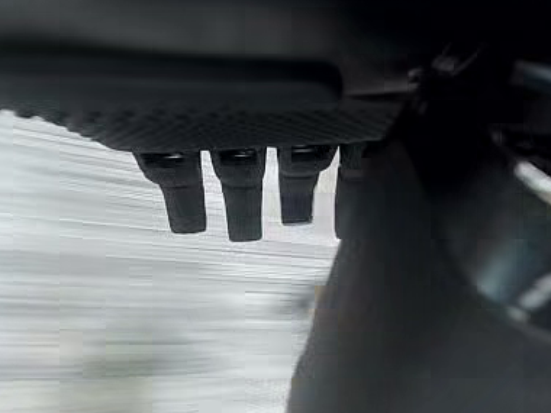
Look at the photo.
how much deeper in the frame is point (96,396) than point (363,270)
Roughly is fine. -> 462 millimeters, approximately.
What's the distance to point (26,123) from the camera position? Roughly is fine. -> Somewhere near 581 millimeters.
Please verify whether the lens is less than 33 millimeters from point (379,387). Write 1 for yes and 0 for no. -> 0
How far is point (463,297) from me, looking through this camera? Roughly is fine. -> 48 millimeters from the camera.
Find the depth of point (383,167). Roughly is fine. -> Its depth is about 63 millimeters.
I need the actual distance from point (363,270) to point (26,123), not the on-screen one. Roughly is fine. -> The distance is about 634 millimeters.
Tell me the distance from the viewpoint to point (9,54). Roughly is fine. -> It's about 51 millimeters away.
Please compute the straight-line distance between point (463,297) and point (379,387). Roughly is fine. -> They're about 21 millimeters apart.
